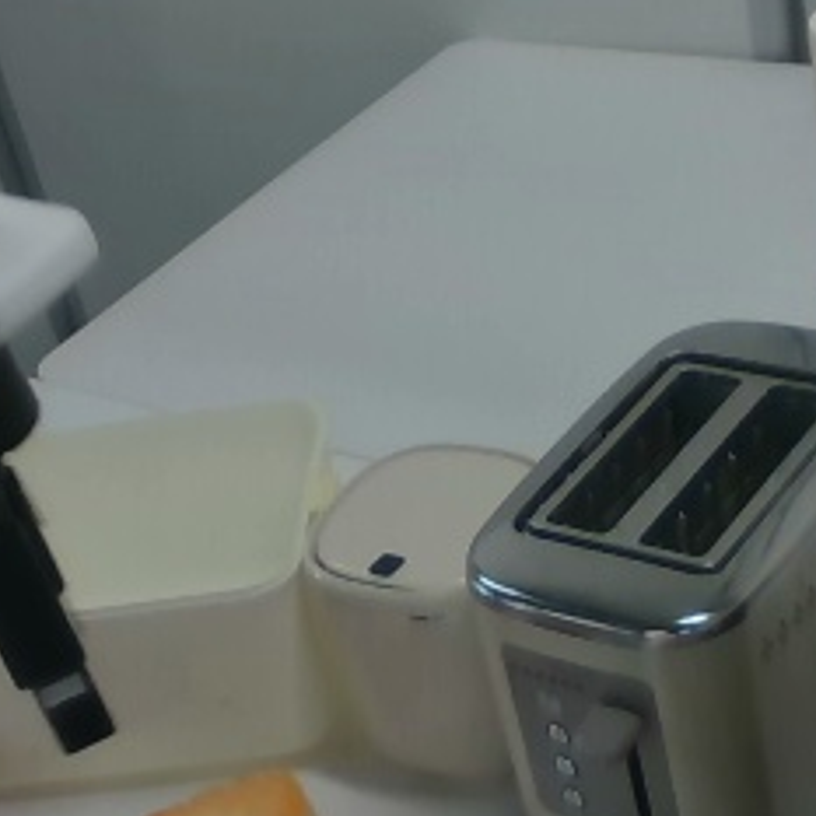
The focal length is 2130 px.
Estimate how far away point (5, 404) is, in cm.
77.7
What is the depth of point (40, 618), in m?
0.759
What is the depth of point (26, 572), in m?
0.754
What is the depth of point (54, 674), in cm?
76.6
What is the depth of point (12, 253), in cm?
72.0
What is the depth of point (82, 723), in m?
0.795
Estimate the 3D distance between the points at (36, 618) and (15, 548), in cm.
2.7
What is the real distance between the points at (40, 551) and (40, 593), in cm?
4.0
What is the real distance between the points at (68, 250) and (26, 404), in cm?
7.8
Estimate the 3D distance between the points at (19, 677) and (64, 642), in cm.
2.0
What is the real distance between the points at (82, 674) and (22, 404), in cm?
10.3
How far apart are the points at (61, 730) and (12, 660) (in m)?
0.052
